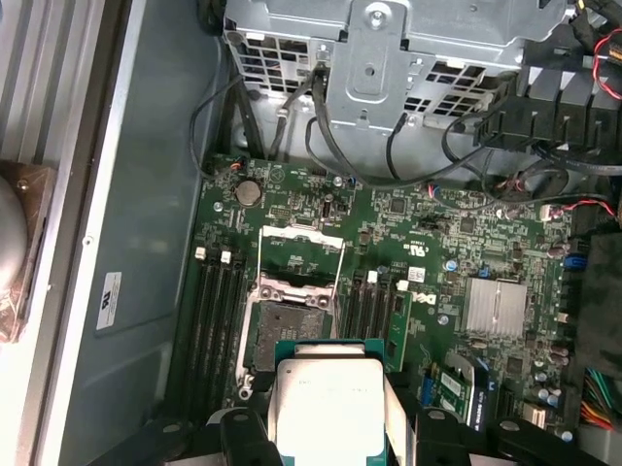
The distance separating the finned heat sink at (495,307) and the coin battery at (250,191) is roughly 8.4 inches.
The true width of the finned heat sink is 1.8 inches.
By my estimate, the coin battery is 12.4 inches from the camera.
